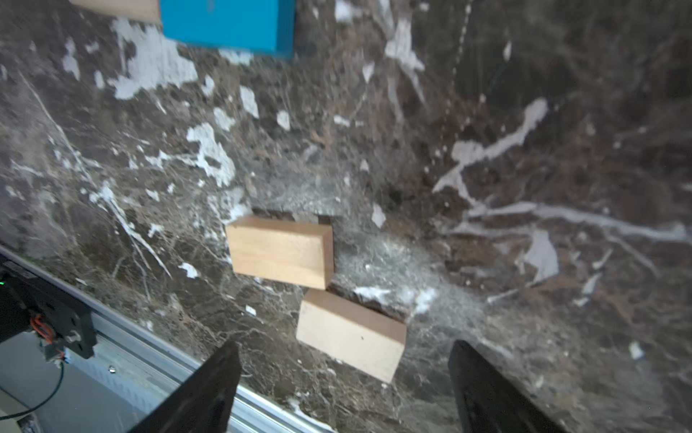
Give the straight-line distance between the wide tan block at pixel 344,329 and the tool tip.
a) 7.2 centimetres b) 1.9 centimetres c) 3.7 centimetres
c
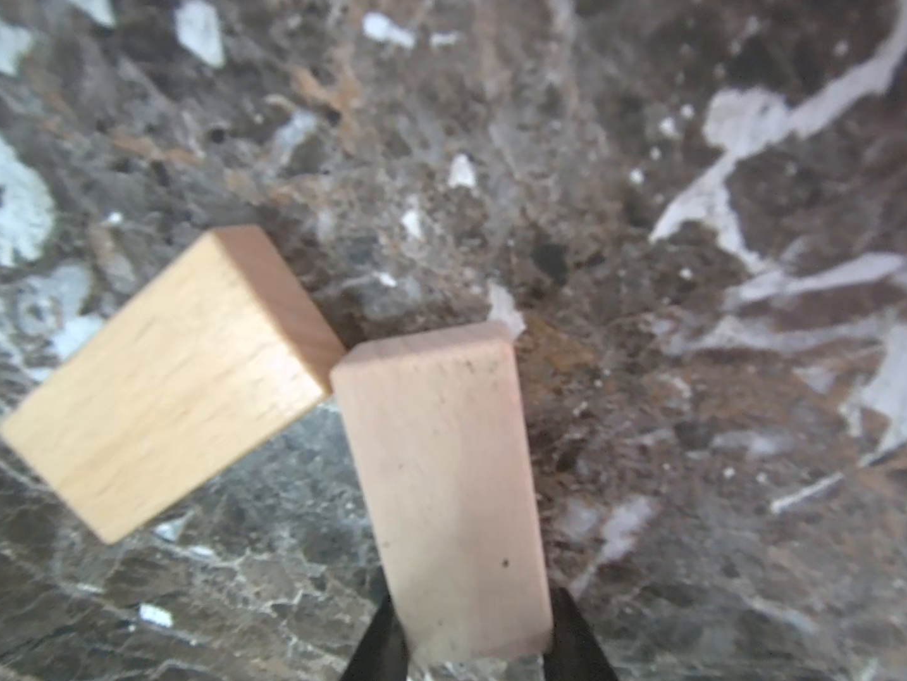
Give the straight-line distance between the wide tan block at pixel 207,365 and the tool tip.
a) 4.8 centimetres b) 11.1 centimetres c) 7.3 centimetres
c
